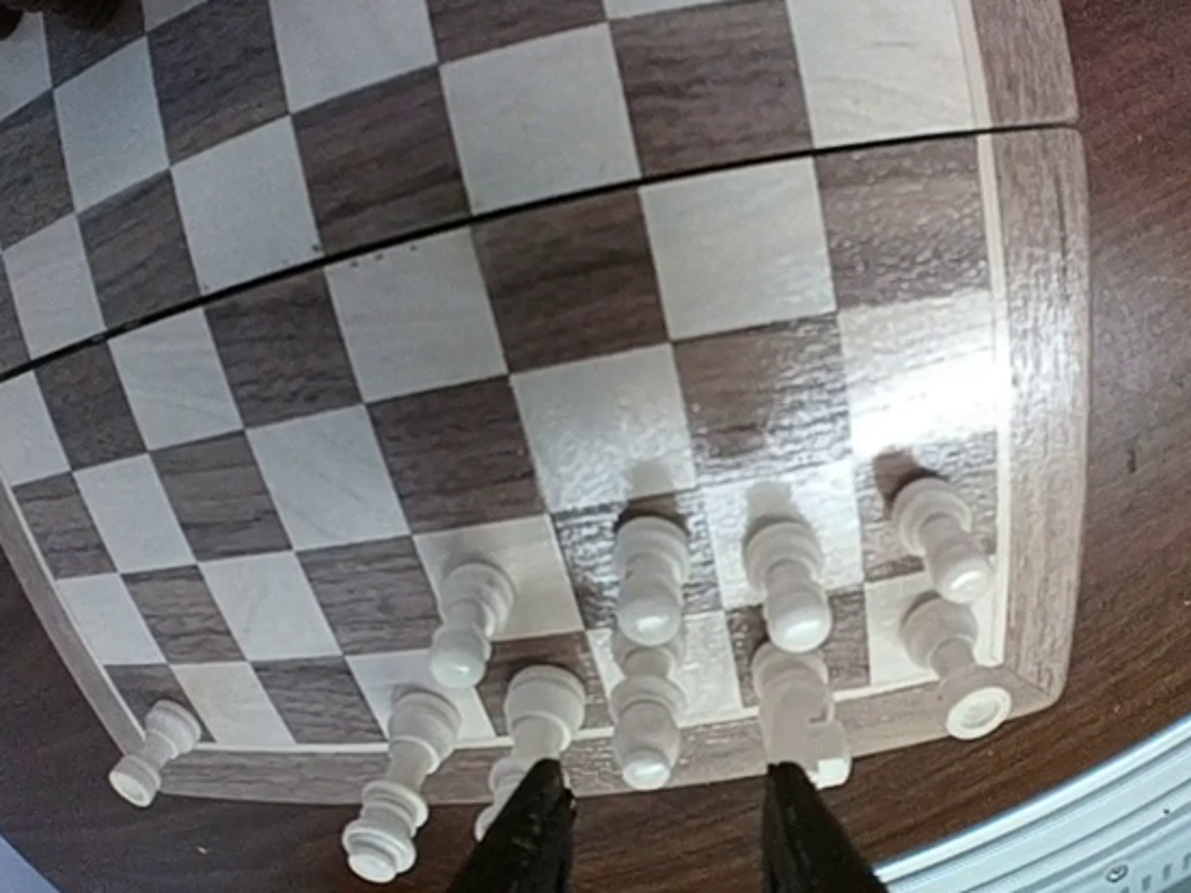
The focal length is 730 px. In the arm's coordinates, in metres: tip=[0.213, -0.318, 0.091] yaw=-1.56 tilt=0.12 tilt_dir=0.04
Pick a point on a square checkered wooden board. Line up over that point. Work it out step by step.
Square checkered wooden board: at (1041, 246)
Spot straight below the gripper: (670, 587)
Gap right in the image: about 0.071 m
Gap up in the image: about 0.072 m
Image right, in the arm's axes = (cos(yaw), sin(yaw)) = (cos(-1.56), sin(-1.56)) = (0.011, -1.000)
Image up, in the arm's axes = (-sin(yaw), cos(yaw)) = (1.000, 0.011)
Move = gap right * image right + gap up * image up = 0.071 * (0.011, -1.000) + 0.072 * (1.000, 0.011) = (0.073, -0.070) m
Target = tip + move = (0.213, -0.318) + (0.073, -0.070) = (0.286, -0.388) m
Length of the move = sqrt(0.073^2 + (-0.070)^2) = 0.101 m
Lined up already (within 0.02 m)? 0.101 >= 0.02, so no
